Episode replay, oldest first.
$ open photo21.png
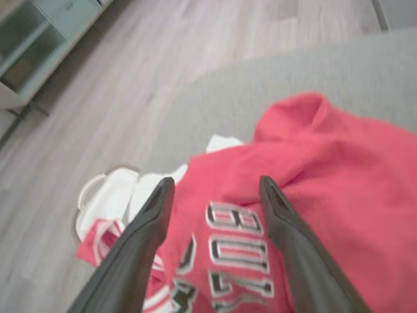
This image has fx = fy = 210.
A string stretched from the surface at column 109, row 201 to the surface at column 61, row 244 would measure 0.411 meters.
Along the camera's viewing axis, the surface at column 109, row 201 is 0.551 meters out.
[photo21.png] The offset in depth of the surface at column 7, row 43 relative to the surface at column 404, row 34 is 1.136 meters.
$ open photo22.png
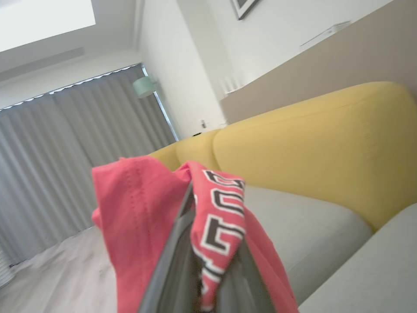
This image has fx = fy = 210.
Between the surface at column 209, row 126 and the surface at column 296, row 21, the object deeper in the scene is the surface at column 209, row 126.
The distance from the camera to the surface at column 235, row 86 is 1.881 meters.
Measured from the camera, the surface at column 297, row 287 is 0.504 meters away.
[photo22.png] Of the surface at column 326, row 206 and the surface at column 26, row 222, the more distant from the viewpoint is the surface at column 26, row 222.
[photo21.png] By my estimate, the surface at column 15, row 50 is 1.372 meters from the camera.
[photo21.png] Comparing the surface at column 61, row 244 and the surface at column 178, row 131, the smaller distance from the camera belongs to the surface at column 178, row 131.
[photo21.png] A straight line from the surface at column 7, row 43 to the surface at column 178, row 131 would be 1.772 meters long.
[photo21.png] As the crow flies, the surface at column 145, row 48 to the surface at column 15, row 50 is 0.887 meters.
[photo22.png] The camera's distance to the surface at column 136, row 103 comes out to 3.465 meters.
